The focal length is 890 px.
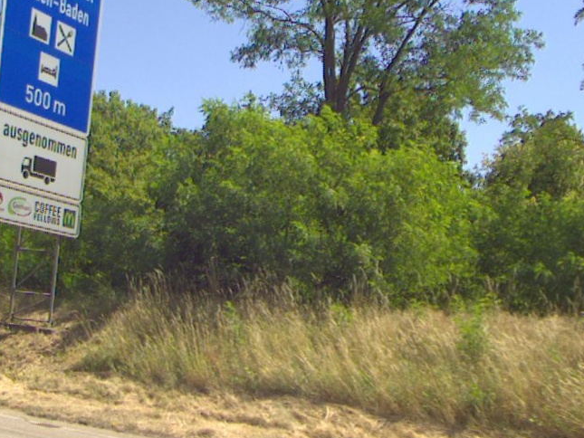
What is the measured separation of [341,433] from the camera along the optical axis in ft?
47.4

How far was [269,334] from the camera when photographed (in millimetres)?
17605

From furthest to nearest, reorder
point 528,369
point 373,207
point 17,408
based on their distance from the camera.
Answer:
point 373,207, point 17,408, point 528,369

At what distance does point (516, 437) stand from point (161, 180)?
10.3 meters

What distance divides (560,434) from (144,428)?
671 centimetres

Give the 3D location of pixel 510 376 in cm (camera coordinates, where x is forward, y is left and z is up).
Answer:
(1468, -353, -247)

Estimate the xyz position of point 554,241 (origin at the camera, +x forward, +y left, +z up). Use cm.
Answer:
(1981, -556, -51)

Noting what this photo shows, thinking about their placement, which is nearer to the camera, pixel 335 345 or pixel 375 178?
pixel 335 345

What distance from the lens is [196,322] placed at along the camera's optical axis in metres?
18.7

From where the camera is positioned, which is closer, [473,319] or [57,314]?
[473,319]

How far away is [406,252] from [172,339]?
17.4ft

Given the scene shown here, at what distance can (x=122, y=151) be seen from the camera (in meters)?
50.5

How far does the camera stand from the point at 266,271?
70.4 feet

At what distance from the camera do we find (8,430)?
13.3 metres

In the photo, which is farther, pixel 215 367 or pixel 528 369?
pixel 215 367

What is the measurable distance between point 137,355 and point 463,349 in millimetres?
6481

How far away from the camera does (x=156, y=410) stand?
16.1 m

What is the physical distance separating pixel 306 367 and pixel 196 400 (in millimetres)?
2141

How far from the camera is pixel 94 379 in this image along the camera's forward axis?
17527mm

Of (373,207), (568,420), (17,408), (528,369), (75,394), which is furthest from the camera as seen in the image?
(373,207)

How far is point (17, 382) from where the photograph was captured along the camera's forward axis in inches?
705

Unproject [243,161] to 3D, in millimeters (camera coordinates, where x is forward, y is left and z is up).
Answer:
(19666, 1081, 1161)

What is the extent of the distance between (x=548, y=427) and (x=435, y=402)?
5.97 ft
